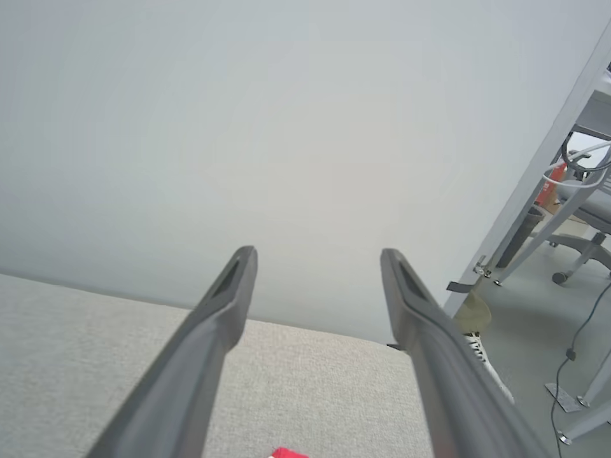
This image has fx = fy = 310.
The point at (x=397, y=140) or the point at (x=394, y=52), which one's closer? the point at (x=394, y=52)
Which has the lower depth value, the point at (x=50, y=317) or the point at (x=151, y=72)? the point at (x=50, y=317)
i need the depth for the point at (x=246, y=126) 40.9 cm
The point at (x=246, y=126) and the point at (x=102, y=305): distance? 27.8 cm
